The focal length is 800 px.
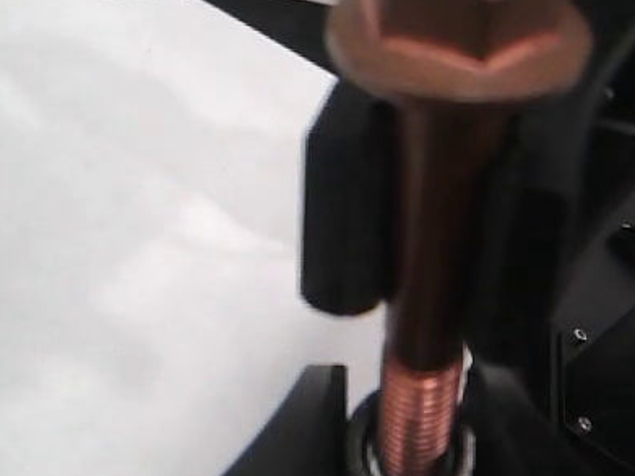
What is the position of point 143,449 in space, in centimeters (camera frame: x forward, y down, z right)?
(27.8, 7.0, -5.7)

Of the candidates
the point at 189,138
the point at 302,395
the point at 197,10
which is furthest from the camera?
the point at 197,10

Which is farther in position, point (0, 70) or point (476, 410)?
point (0, 70)

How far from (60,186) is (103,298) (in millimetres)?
58

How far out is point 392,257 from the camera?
83 mm

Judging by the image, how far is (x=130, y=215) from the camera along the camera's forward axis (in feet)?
1.141

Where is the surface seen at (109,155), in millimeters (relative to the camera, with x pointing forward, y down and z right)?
(367, -37, -91)

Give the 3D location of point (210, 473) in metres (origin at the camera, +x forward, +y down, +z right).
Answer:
(0.284, 0.080, -0.036)

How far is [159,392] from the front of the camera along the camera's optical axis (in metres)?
0.296

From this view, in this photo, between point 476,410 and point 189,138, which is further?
point 189,138

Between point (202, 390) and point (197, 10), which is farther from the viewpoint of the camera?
point (197, 10)

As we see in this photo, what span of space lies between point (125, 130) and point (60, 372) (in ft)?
0.455

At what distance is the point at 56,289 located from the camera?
30.4 cm

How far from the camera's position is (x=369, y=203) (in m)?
0.080

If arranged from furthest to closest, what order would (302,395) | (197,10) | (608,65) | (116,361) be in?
(197,10) → (116,361) → (302,395) → (608,65)

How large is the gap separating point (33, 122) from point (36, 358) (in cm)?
12.0

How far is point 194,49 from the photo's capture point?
0.460m

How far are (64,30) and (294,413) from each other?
0.359m

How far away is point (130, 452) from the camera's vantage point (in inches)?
10.83

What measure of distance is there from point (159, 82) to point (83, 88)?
45mm

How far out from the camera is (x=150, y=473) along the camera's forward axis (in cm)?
27.3

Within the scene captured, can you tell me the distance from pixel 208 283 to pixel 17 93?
4.73 inches

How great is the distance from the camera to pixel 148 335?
310 mm
